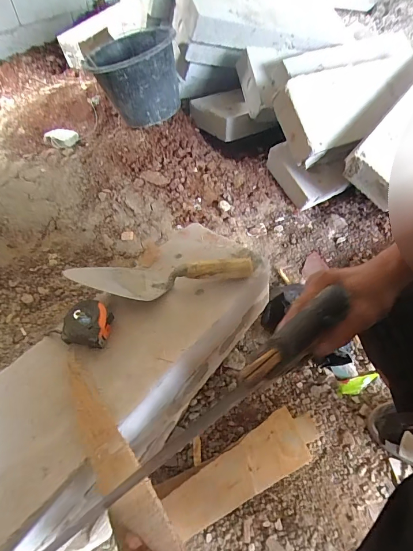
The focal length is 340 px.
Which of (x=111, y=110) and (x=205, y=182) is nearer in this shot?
(x=205, y=182)

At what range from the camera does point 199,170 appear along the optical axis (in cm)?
101.8

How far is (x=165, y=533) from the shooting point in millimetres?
360

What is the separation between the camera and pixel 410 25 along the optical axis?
1929 mm

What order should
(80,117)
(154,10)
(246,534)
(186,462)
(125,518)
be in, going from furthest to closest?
(80,117)
(154,10)
(186,462)
(246,534)
(125,518)

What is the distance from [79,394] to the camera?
0.461 m

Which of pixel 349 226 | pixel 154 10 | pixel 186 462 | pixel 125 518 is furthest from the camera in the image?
pixel 154 10

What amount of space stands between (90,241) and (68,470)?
686 mm

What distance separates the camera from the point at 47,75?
5.621 ft

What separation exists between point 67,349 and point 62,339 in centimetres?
2.0

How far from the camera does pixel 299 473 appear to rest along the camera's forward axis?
597 millimetres

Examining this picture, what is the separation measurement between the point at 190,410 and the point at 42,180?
0.883 m

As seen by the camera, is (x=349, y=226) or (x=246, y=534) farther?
(x=349, y=226)

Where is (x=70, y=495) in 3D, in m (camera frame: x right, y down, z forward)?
(-0.170, 0.274, 0.425)

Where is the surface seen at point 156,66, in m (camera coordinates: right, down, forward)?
(-0.140, -0.585, 0.953)

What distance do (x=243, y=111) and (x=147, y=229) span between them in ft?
1.498

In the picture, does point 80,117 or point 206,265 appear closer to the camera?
point 206,265

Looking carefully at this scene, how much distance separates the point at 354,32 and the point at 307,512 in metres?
1.853

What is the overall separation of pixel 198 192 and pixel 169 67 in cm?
36.3

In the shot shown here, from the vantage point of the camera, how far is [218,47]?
3.393 ft

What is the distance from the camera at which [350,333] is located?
0.319 metres

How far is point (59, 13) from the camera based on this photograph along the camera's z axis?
6.055 feet

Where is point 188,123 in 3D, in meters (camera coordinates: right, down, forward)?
(-0.056, -0.486, 1.090)
